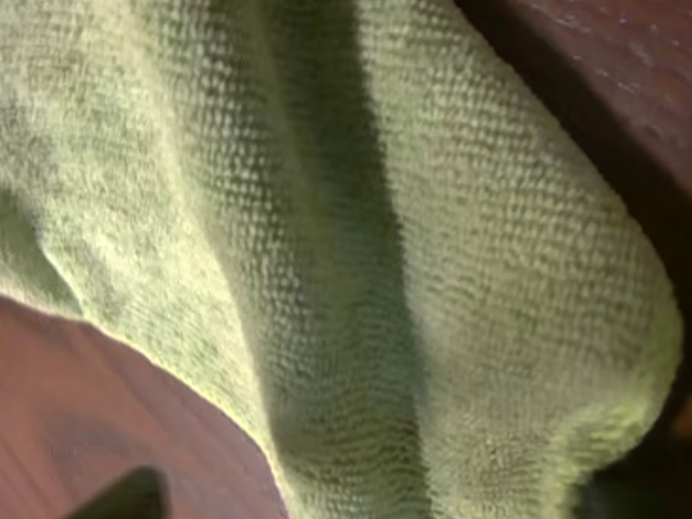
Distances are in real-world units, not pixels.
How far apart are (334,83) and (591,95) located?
3.6cm

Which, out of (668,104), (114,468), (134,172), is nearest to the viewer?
(668,104)

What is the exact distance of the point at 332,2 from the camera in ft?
0.291

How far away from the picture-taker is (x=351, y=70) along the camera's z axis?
9.1 centimetres

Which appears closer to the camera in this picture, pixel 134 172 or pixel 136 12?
pixel 136 12

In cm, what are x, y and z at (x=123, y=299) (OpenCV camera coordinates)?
(-5.2, 0.9, 14.2)

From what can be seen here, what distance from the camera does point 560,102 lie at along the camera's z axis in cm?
8.5

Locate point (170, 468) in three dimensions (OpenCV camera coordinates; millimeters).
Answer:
(-47, 56, 163)

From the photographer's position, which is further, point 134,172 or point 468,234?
point 134,172

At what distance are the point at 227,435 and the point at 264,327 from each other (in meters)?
0.059

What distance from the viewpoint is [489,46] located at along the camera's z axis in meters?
0.086

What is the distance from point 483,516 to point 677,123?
67 mm

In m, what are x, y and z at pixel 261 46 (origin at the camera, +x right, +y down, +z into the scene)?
(-0.012, -0.030, 0.087)

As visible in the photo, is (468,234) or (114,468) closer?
(468,234)

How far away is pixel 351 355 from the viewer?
9.9cm

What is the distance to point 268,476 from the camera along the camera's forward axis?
139 millimetres

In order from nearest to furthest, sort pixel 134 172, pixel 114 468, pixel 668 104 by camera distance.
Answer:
pixel 668 104, pixel 134 172, pixel 114 468

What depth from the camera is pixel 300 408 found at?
0.331ft

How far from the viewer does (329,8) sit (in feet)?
0.292

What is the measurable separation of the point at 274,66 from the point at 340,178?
0.061 ft

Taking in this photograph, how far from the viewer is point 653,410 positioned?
3.14 inches

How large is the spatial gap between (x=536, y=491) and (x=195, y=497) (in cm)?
9.9
